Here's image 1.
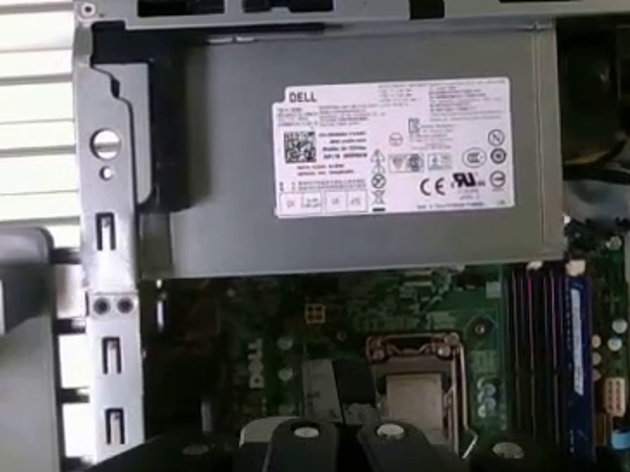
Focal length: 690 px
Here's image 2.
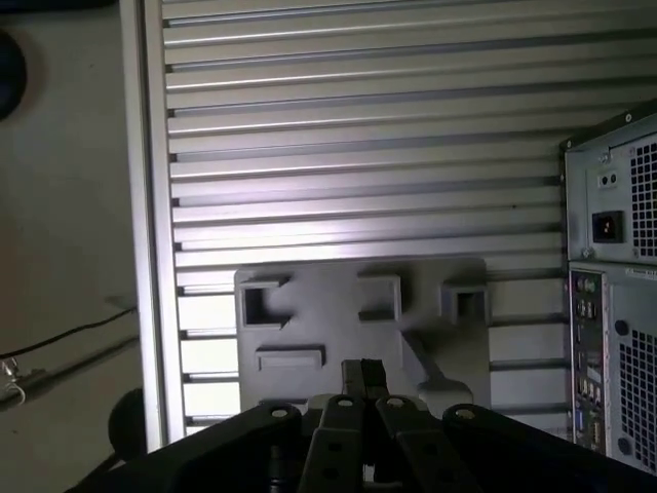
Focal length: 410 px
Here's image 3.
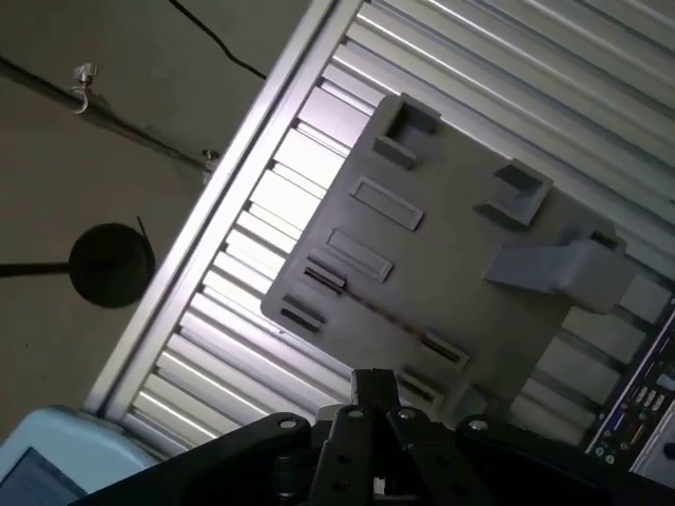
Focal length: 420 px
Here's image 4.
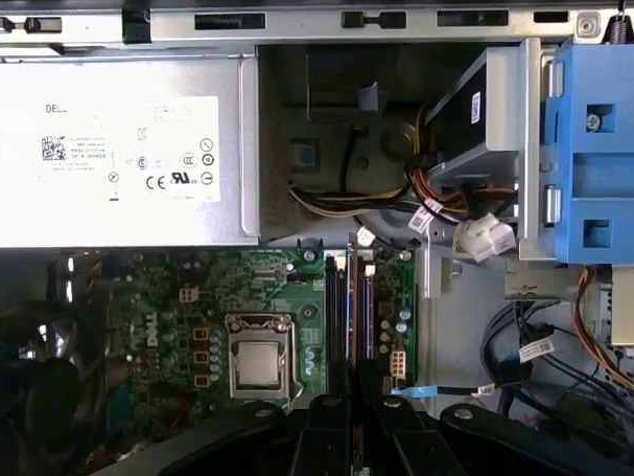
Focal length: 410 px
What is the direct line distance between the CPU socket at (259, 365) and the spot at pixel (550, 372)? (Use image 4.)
22.5 cm

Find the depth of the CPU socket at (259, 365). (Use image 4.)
31.1 cm

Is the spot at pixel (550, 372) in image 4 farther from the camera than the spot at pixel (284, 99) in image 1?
Yes

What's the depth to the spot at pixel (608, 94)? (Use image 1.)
37.2 cm

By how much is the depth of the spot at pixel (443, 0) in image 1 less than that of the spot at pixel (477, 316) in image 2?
12.0 cm

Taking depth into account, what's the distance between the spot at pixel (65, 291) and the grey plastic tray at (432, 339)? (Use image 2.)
121.9 cm

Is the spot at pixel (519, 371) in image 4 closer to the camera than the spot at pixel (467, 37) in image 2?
Yes

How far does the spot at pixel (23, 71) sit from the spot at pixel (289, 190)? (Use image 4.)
16.5 cm

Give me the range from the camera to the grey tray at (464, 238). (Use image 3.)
33.2 cm

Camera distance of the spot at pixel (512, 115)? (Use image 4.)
16.3 cm

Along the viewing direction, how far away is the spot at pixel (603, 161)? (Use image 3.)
33.5 cm

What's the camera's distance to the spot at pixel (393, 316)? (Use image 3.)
33.5 cm

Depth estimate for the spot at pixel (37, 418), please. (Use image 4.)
20.6 cm

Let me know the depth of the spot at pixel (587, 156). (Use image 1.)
37.2 cm

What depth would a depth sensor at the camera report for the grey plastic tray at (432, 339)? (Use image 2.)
34.7 cm

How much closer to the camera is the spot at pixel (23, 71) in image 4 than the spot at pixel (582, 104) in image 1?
20.7 cm

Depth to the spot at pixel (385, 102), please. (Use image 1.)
22.1 cm

